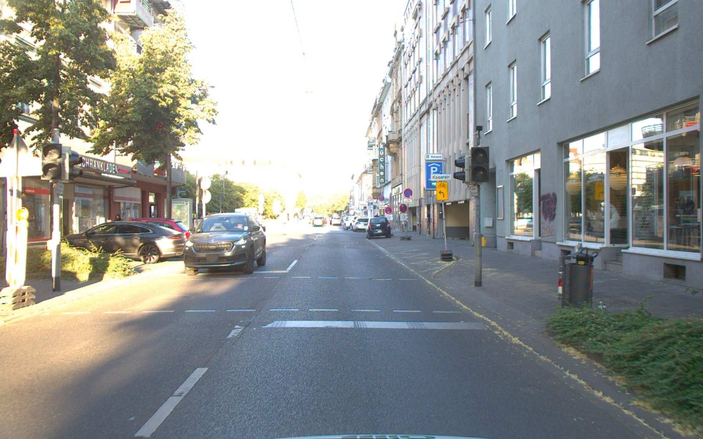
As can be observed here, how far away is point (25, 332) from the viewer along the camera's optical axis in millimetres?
8110

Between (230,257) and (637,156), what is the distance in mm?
10452

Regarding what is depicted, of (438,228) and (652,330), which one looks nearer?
(652,330)

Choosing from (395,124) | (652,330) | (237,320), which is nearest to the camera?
(652,330)

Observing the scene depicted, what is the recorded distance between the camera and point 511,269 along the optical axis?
15808 millimetres

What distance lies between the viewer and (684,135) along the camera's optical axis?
43.3ft

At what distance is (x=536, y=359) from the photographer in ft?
21.4

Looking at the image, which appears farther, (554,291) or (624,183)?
(624,183)

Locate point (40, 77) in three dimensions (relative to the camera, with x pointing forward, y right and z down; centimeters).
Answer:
(1569, -840, -352)

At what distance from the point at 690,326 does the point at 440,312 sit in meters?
4.90

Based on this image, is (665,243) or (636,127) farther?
(665,243)

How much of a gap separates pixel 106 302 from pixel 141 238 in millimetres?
10075

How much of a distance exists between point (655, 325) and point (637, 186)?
27.3 feet

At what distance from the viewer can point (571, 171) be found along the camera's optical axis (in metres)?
20.0

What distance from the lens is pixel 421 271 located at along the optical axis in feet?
56.4

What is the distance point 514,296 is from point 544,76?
9855 mm

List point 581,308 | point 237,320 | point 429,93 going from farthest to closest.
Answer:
point 429,93
point 237,320
point 581,308

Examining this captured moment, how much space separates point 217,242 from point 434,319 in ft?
28.5

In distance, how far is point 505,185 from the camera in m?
22.3

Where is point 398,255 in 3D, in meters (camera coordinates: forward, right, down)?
(24.02, 1.66, 1.55)

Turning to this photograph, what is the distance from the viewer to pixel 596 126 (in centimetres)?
1463

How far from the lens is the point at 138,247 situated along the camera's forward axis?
20712 millimetres

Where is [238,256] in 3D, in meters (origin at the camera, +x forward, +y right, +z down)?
(16.15, -3.26, 1.07)
